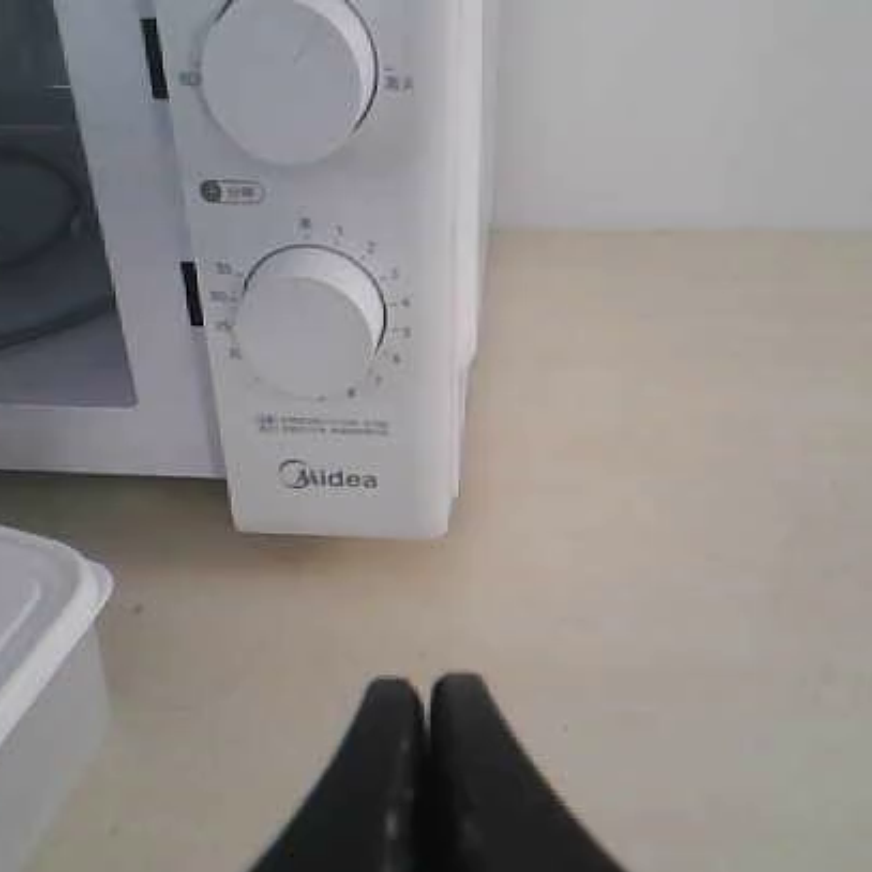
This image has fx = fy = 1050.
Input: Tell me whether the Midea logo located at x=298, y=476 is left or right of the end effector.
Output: Left.
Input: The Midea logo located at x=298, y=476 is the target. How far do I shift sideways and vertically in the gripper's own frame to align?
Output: Left by 1.7in; down by 2.6in.
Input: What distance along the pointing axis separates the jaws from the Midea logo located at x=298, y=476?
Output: 10.2in.
